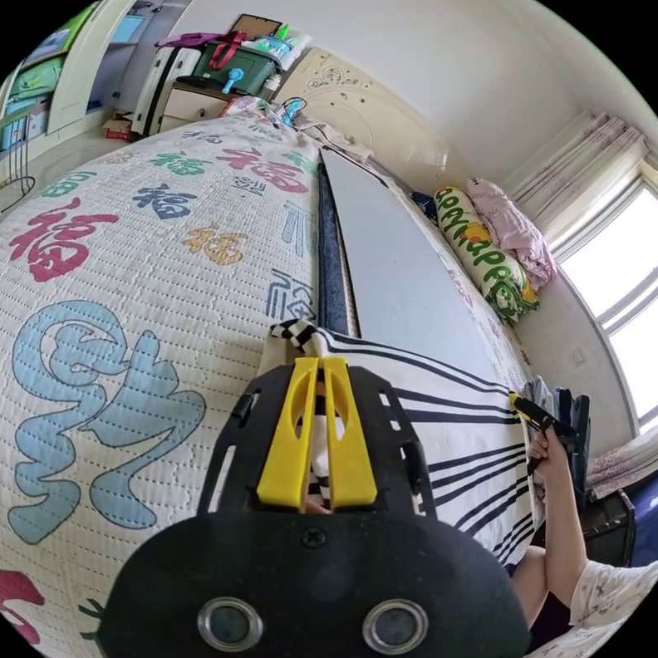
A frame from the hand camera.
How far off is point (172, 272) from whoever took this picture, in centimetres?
19.0 cm
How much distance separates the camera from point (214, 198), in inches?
11.5 in
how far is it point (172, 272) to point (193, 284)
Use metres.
0.025 m
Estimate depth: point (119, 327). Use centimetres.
13.9 cm
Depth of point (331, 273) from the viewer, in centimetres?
31.8 cm
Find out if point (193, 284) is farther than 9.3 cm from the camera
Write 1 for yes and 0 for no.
1
